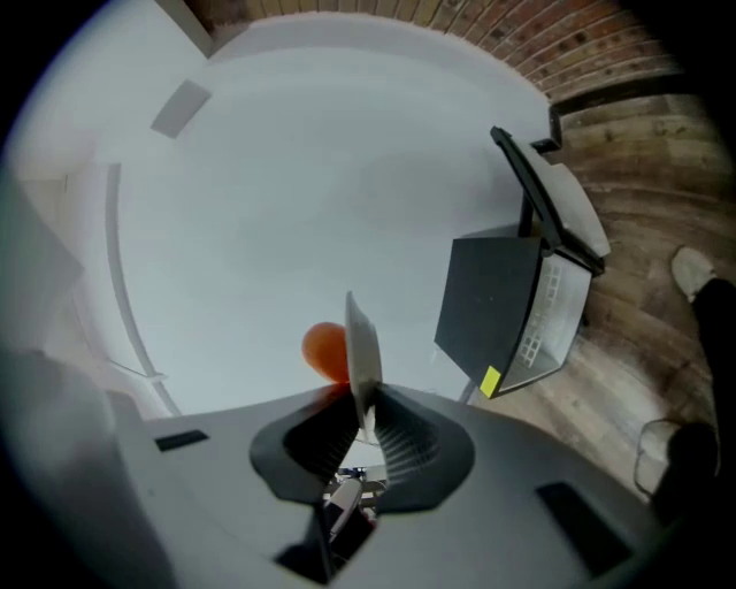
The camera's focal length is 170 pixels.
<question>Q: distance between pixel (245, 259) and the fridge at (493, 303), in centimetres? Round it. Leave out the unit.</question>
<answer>79</answer>
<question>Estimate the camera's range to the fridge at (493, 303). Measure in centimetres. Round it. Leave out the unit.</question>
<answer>40</answer>
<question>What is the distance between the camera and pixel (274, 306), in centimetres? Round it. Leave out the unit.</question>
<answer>60</answer>
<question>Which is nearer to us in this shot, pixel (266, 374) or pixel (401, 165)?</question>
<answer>pixel (401, 165)</answer>
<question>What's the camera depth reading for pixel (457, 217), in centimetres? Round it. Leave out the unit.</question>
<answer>58</answer>
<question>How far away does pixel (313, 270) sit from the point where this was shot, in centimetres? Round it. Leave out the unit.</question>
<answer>58</answer>
